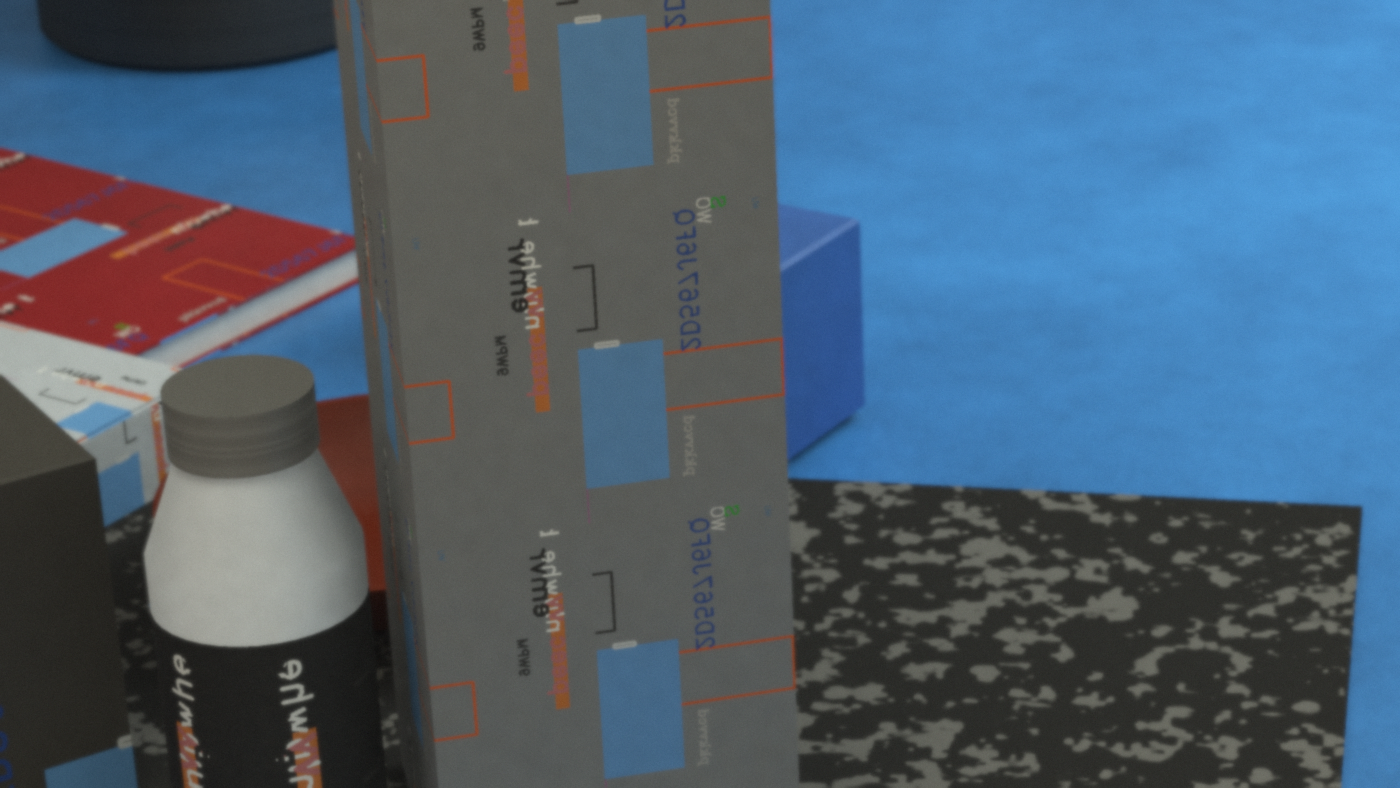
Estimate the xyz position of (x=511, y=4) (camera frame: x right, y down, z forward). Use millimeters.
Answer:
(-34, -71, 642)

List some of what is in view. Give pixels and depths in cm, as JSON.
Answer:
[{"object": "bottle", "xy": [259, 589], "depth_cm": 68.6}]

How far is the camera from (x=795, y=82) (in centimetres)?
118.9

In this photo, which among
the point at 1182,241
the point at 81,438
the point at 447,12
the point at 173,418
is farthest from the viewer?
the point at 1182,241

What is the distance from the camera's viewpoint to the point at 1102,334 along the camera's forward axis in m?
0.985

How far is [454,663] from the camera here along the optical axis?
693 mm

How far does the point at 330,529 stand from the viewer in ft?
2.277

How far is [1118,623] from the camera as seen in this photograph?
0.826 m

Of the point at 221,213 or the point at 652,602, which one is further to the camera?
the point at 221,213

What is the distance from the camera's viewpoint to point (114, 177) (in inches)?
43.31

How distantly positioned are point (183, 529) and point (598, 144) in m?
0.114

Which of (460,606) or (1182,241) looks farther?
(1182,241)

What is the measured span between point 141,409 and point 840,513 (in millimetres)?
179

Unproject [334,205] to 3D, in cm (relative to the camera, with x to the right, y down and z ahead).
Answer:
(-11.4, -5.9, 110.3)

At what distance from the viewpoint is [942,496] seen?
35.09 inches

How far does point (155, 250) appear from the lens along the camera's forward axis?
1042mm

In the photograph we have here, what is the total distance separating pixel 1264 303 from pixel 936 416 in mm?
118

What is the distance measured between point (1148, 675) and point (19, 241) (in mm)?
409
